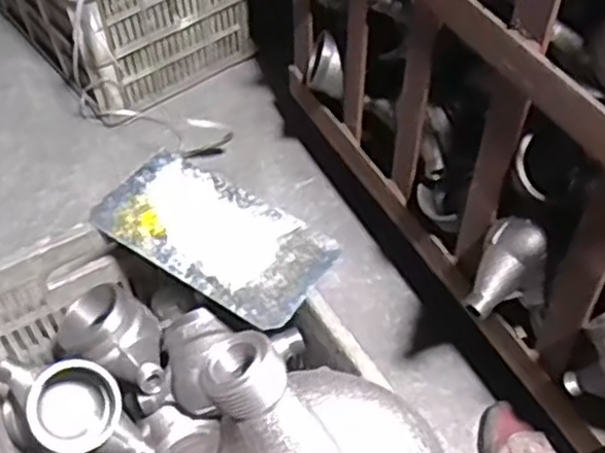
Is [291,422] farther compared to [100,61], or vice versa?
[100,61]

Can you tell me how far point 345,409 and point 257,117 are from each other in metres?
1.01

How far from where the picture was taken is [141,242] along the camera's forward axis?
0.71m

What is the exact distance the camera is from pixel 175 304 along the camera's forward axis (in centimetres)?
78.3

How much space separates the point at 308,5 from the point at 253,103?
30.9 cm

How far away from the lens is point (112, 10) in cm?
108.7

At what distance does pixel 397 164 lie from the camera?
90.5cm

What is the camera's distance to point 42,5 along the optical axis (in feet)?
3.84

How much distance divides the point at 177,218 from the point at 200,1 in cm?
57.3

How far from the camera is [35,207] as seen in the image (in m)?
1.09

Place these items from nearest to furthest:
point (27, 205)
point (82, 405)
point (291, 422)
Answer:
1. point (291, 422)
2. point (82, 405)
3. point (27, 205)

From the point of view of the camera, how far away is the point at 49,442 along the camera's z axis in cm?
64.4

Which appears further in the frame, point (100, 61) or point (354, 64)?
point (100, 61)

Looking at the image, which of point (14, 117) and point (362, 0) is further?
point (14, 117)

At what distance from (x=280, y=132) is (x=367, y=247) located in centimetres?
27.5

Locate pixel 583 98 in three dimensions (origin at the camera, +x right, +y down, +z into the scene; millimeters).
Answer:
(208, -95, 562)

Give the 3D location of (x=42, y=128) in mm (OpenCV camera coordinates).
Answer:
(-427, -162, 1219)

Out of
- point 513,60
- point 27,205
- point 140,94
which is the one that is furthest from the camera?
point 140,94

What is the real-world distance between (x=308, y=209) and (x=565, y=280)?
0.48m

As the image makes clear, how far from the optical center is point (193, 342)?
699 mm

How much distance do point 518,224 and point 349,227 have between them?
1.236ft

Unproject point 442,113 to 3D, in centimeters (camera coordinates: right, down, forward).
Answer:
(15.6, -12.5, 84.0)

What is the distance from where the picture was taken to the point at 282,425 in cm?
23.2
